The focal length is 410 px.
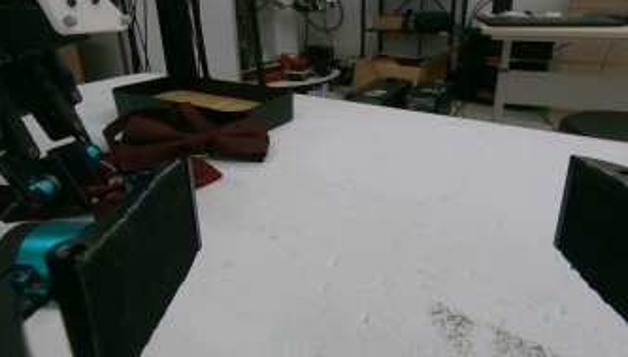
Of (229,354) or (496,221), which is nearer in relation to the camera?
(229,354)

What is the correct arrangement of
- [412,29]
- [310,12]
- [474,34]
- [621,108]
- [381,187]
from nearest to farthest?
[381,187] → [621,108] → [474,34] → [412,29] → [310,12]

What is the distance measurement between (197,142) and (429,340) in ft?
0.792

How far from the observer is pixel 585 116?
1.120m

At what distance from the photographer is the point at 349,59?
322.0 cm

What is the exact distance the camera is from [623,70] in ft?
6.932

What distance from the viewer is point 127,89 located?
1.625 feet

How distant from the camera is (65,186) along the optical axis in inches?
10.06

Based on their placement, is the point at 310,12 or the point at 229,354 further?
the point at 310,12

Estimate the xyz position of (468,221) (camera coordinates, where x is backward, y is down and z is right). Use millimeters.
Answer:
(-247, 26, 95)

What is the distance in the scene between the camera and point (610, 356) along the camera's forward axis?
157mm

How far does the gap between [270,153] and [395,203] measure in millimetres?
130

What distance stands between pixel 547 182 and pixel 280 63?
9.115 feet

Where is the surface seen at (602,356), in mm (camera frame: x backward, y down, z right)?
(-157, 69, 113)

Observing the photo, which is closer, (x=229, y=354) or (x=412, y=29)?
(x=229, y=354)

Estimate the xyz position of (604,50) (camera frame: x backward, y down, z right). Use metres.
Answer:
(-2.127, -0.702, 1.590)

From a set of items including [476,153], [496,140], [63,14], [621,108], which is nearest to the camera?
[63,14]

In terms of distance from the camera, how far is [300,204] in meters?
0.274

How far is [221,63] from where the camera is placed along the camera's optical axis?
231.2 centimetres

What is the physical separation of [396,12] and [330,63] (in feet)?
2.146

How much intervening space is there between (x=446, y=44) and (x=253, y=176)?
2.969 m

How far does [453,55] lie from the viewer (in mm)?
2701

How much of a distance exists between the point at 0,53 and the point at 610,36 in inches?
55.58
